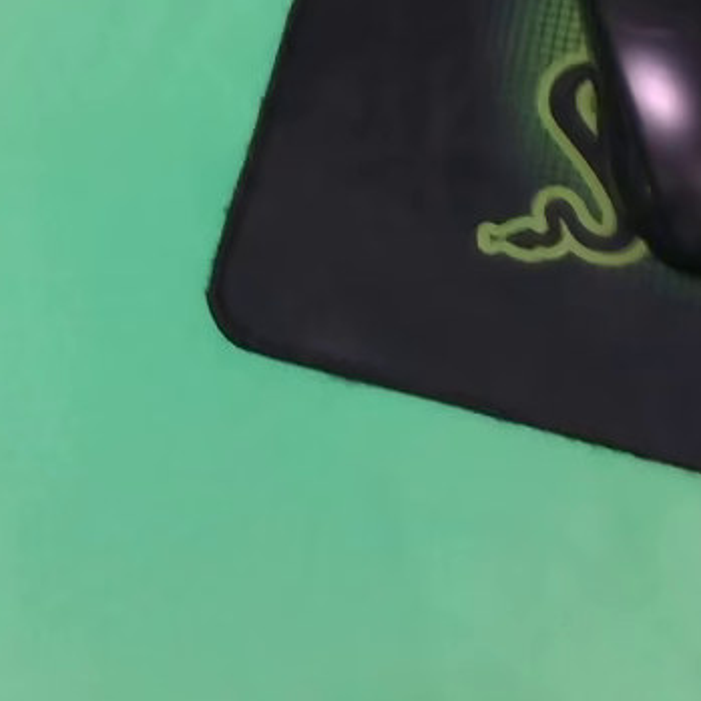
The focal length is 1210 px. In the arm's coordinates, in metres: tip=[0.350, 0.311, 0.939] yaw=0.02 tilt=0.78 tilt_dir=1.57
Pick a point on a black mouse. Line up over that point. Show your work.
Black mouse: pixel (691, 19)
Going straight down, the gripper lands at: (227, 642)
Gap right in the image ≈ 0.131 m
Gap up in the image ≈ 0.162 m
Image right, in the arm's axes = (cos(yaw), sin(yaw)) = (cos(0.02), sin(0.02)) = (1.000, 0.020)
Image up, in the arm's axes = (-sin(yaw), cos(yaw)) = (-0.020, 1.000)
Move = gap right * image right + gap up * image up = 0.131 * (1.000, 0.020) + 0.162 * (-0.020, 1.000) = (0.128, 0.165) m
Target = tip + move = (0.350, 0.311) + (0.128, 0.165) = (0.478, 0.476) m
Distance to move = sqrt(0.128^2 + 0.165^2) = 0.209 m
Lined up to begin with (within 0.02 m)? 0.209 >= 0.02, so no
